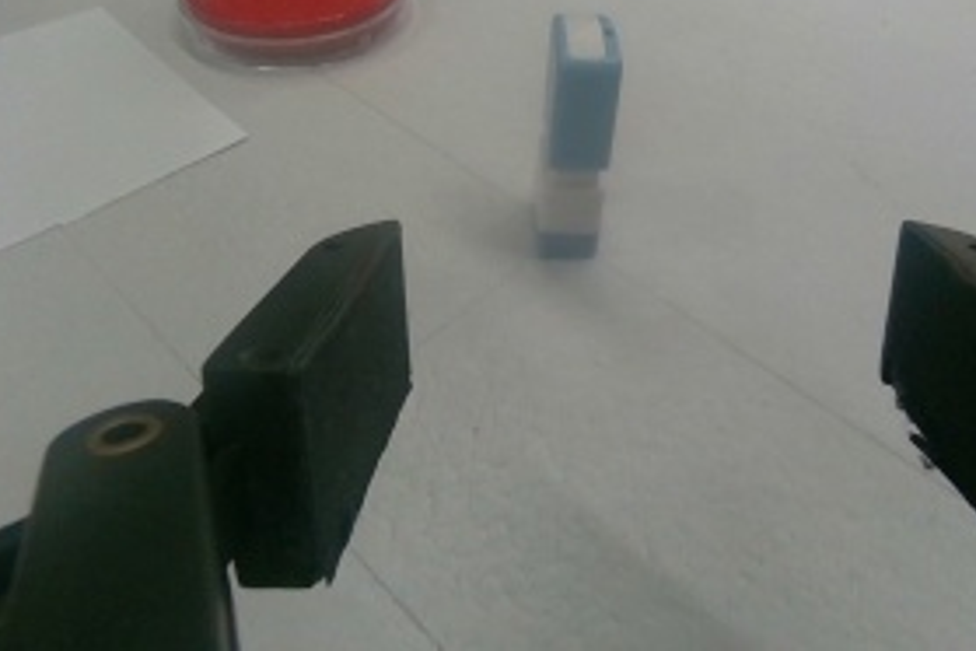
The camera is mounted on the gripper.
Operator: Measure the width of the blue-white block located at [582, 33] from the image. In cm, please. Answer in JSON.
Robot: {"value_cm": 1.5}
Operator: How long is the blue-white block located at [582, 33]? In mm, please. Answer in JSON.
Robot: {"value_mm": 35}
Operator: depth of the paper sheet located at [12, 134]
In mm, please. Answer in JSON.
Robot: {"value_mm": 227}
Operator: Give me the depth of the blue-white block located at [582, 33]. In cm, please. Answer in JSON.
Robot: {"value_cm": 17.2}
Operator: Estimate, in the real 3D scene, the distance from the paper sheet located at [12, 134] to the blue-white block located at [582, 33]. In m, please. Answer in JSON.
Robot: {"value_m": 0.181}
